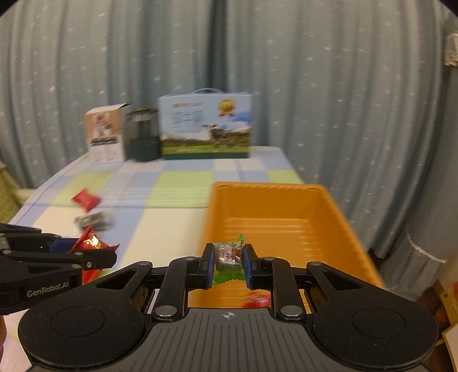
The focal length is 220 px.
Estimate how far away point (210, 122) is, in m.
0.61
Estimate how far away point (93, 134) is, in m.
0.59
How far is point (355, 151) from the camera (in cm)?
93.1
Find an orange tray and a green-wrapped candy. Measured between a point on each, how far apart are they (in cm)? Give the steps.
Orange tray: at (329, 206), depth ≈ 33.7 cm
Green-wrapped candy: at (228, 257), depth ≈ 13.2 cm
Difference in the image plane ≈ 17.2 cm
Depth difference = 33.7 − 13.2 = 20.5 cm
Straight-line distance = √(difference in the image plane² + depth difference²) = √(17.2² + 20.5²) = 26.8 cm
